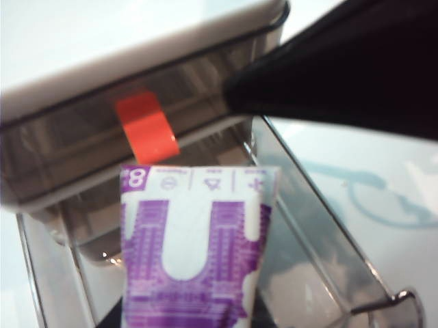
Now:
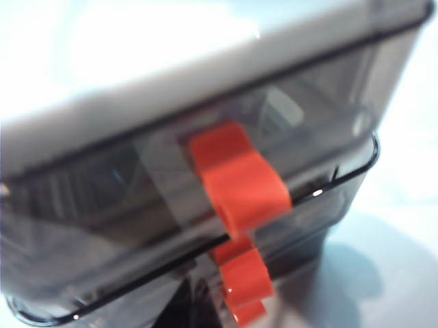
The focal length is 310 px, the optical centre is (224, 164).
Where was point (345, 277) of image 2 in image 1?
hidden
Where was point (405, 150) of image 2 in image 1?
hidden
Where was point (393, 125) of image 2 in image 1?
hidden
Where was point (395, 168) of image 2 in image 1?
hidden
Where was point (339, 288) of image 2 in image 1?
hidden
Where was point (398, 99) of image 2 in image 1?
hidden
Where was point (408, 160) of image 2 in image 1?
hidden
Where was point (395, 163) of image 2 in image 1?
hidden
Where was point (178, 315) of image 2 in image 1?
on the gripper
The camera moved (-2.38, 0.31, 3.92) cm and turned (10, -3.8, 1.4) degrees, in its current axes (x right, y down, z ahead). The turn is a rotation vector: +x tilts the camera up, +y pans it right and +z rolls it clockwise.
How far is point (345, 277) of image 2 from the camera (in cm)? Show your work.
Match in image 1: hidden, so can't triangulate
Depth by eye ≈ 18.3 cm
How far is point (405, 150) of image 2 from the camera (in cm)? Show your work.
Match in image 1: hidden, so can't triangulate
Depth by eye ≈ 24.0 cm
